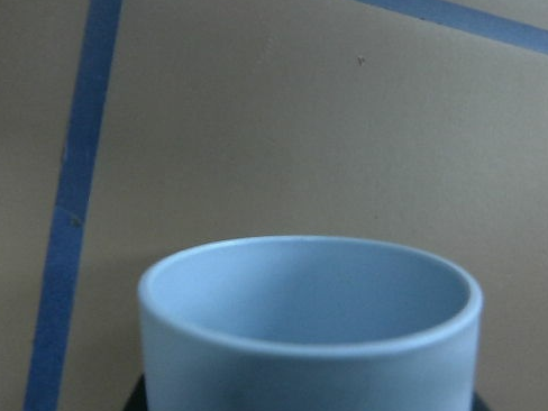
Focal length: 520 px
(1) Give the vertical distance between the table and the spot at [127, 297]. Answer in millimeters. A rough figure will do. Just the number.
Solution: 0
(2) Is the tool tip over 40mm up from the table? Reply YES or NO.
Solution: NO
